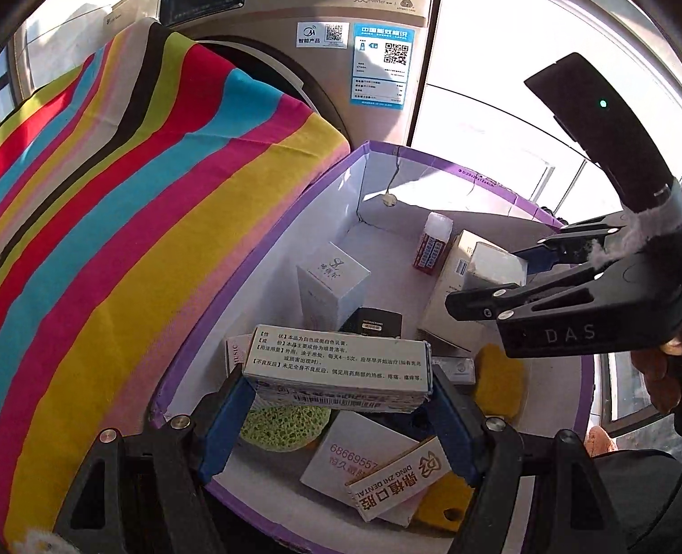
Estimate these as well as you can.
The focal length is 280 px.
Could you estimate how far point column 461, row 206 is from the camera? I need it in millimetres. 277 millimetres
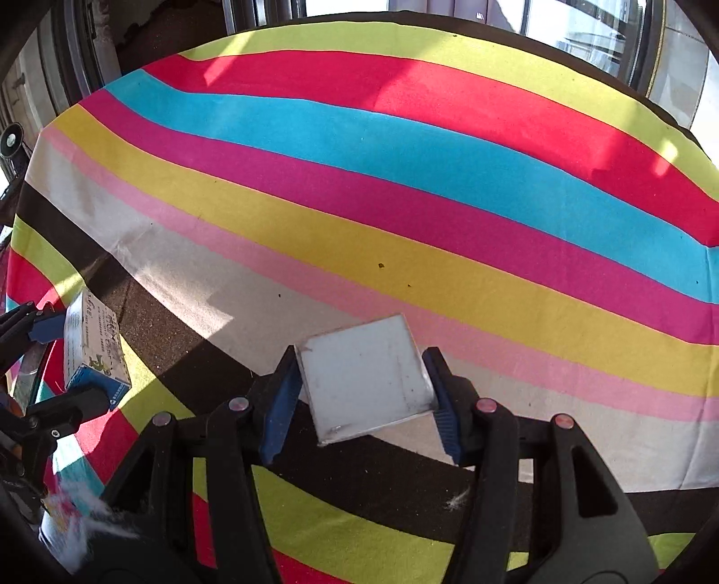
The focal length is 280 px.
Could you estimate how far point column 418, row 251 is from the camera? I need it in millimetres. 187 millimetres
